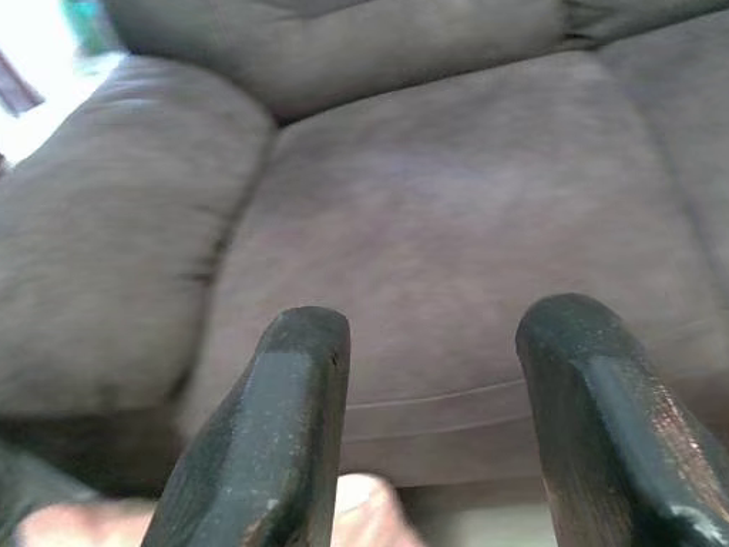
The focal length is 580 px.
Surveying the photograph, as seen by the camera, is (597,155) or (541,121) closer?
(597,155)

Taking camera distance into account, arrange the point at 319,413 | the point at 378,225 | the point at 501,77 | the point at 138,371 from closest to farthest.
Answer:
the point at 319,413
the point at 138,371
the point at 378,225
the point at 501,77

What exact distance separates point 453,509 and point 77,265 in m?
0.589

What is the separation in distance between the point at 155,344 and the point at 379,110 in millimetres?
459

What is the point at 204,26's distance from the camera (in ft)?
2.815

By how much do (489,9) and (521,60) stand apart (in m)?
0.084

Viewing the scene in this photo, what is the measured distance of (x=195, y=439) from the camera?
6.5 cm

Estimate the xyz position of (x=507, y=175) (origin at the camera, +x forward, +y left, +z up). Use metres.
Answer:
(0.581, -0.144, 0.098)

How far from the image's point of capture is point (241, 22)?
852mm

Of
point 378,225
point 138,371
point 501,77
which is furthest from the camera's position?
point 501,77

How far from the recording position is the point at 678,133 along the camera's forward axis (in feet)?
1.884

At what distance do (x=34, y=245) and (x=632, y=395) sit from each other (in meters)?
0.580

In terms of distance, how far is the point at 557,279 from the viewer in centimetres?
49.1

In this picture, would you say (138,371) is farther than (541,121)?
No

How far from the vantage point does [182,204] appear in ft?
2.126

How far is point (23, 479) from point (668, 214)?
2.578ft

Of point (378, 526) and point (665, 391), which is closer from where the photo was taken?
point (665, 391)

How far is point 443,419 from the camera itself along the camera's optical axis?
1.696 feet

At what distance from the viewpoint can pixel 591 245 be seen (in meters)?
0.500

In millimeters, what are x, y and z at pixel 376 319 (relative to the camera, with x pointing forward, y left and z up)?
(523, -11, -42)

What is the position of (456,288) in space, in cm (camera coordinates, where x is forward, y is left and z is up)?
(51.3, -8.2, -1.4)

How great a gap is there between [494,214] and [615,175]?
0.123 meters

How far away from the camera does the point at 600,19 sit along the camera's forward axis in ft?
2.673
